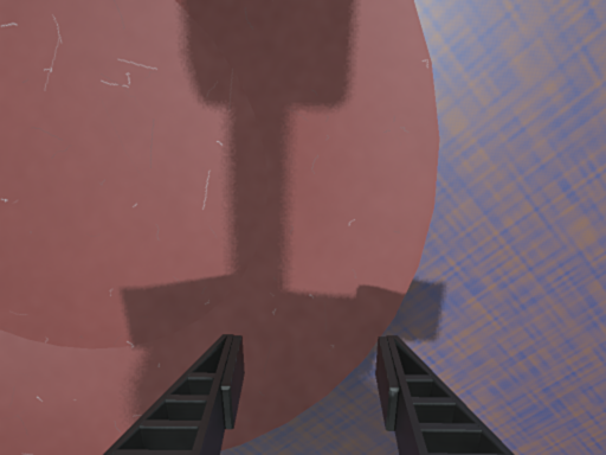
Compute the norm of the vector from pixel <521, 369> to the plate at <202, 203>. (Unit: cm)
The direct distance between pixel <521, 369> and the plate at <202, 203> works out to 14.1 centimetres.
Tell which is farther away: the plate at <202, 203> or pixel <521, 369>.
Of the pair the plate at <202, 203> and pixel <521, 369>, the one farther out is pixel <521, 369>.
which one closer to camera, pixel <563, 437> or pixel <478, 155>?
Between pixel <563, 437> and pixel <478, 155>, the lens is nearest to pixel <478, 155>.
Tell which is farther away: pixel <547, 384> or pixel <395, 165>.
Given pixel <547, 384> and pixel <395, 165>, the farther one from the lens is pixel <547, 384>.
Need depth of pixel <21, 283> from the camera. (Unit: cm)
In camera coordinates, pixel <21, 283> has a depth of 15.8 centimetres.
